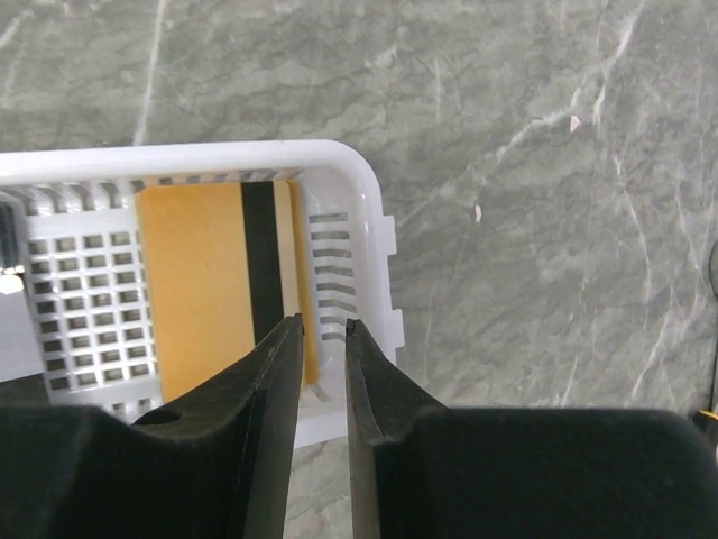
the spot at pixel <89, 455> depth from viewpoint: 0.031 m
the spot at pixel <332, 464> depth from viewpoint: 0.222 m
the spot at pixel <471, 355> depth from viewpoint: 0.244 m
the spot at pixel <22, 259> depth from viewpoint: 0.172 m
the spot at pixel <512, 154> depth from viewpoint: 0.244 m
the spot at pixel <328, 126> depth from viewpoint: 0.210 m
